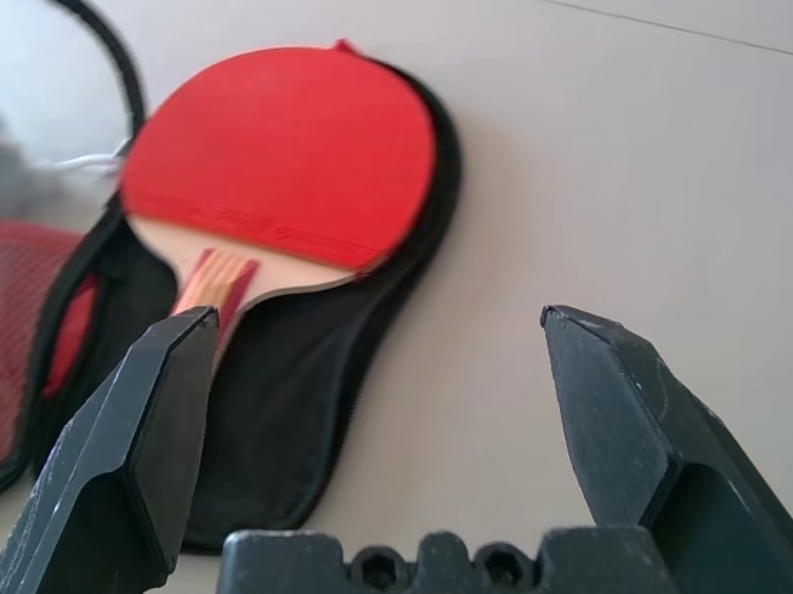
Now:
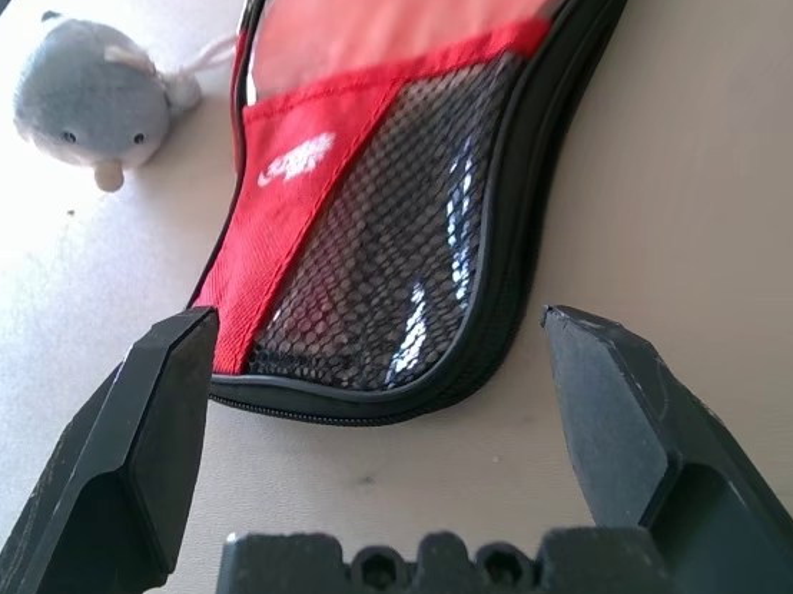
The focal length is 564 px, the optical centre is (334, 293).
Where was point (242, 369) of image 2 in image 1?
hidden
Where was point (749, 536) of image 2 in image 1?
on the gripper
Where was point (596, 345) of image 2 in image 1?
on the gripper
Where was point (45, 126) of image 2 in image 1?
out of view
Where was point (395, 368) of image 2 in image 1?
hidden
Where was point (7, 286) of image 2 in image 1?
out of view
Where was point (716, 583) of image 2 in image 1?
on the gripper
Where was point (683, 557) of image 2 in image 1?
on the gripper
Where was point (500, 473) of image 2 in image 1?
out of view
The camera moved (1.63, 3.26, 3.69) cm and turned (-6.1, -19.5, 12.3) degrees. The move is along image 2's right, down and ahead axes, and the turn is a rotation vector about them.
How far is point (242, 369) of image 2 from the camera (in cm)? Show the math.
In image 1: hidden, so can't triangulate
Depth by eye: about 18.3 cm
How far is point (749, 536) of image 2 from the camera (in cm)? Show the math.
In image 1: it moves with the camera, so can't triangulate
Depth by eye: about 6.8 cm
